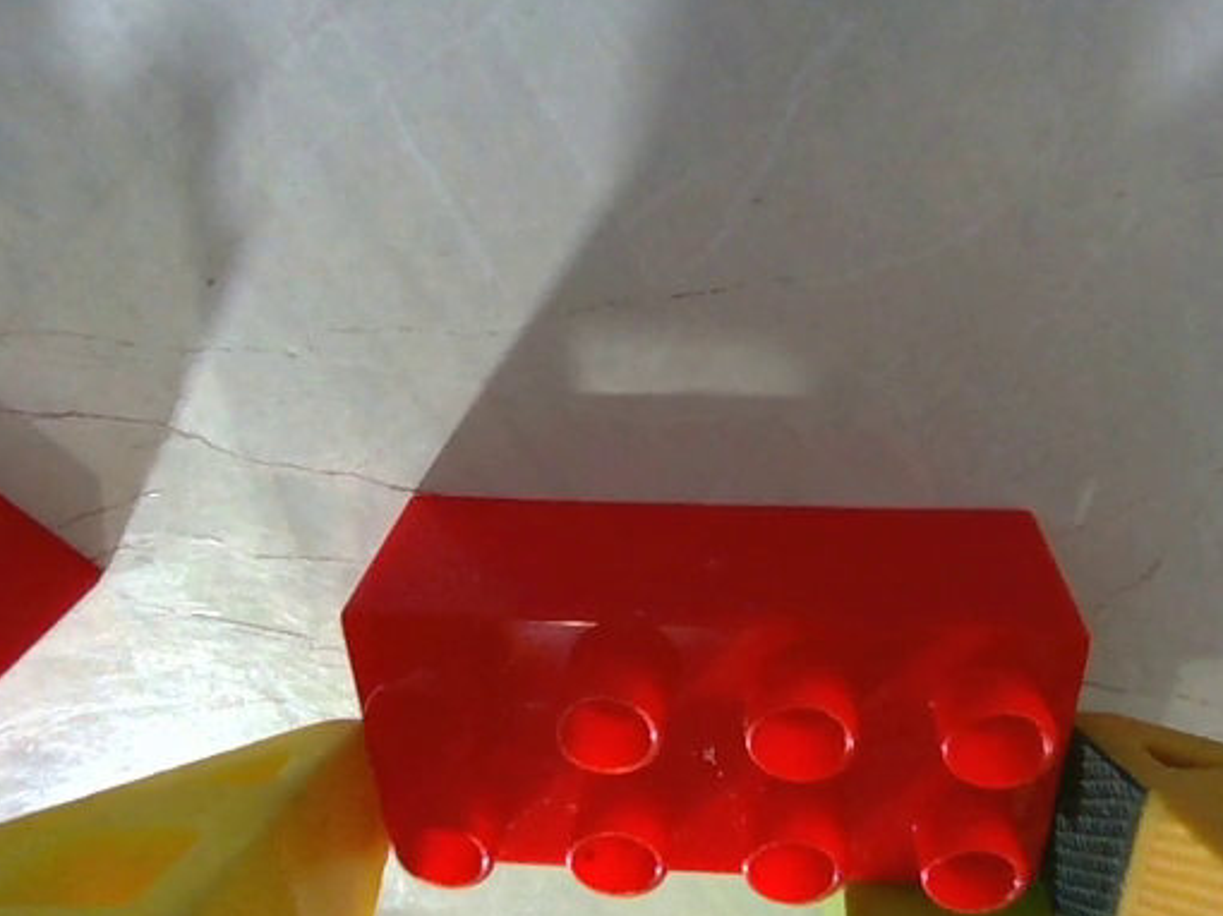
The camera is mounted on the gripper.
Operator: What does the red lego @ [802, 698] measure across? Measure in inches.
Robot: 1.4
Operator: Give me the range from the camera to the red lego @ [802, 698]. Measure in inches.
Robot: 3.0
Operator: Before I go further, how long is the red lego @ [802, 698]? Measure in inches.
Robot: 2.4
